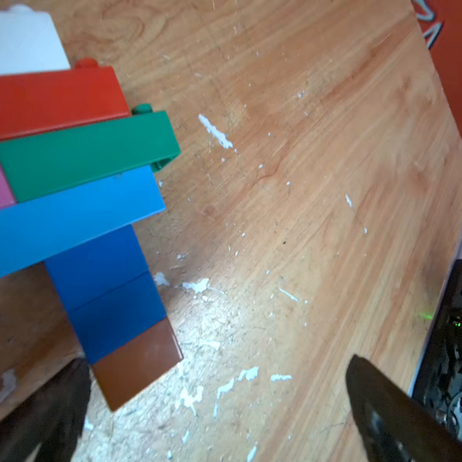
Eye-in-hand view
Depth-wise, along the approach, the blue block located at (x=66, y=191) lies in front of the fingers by 1 inch.
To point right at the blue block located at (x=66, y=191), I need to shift 2 inches left and 2 inches up.
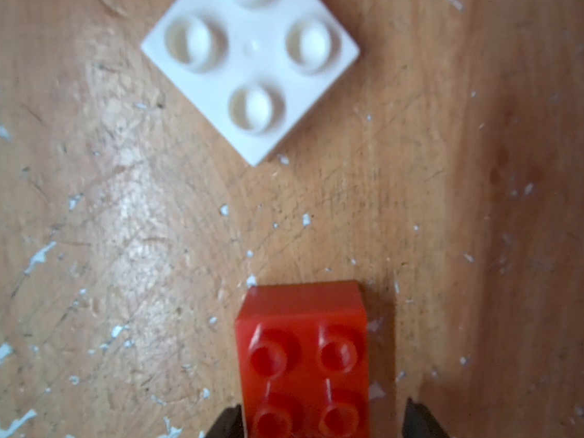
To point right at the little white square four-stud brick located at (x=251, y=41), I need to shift 1 inch left and 3 inches up.
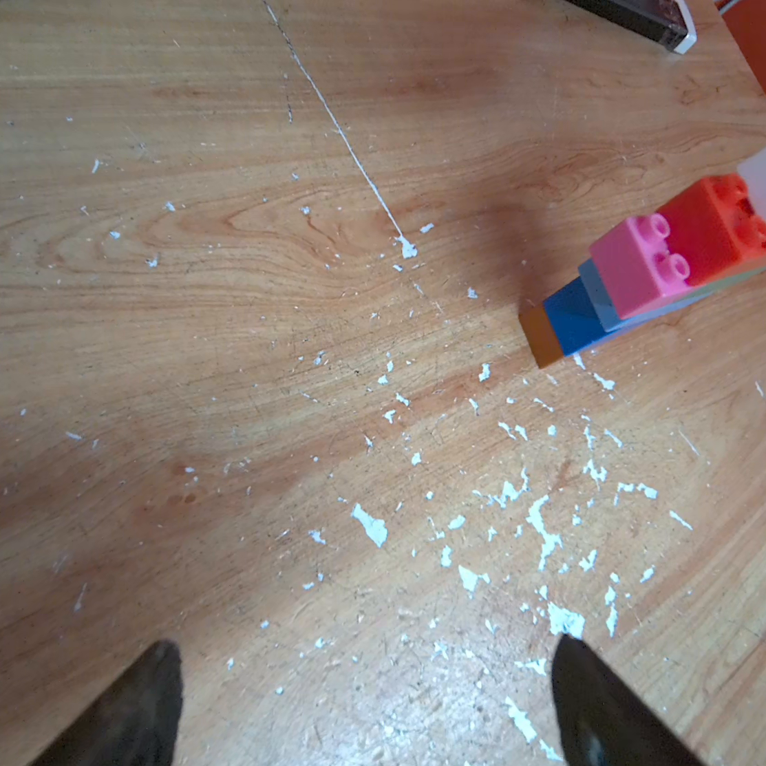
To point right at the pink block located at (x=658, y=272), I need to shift 4 inches right and 2 inches up.
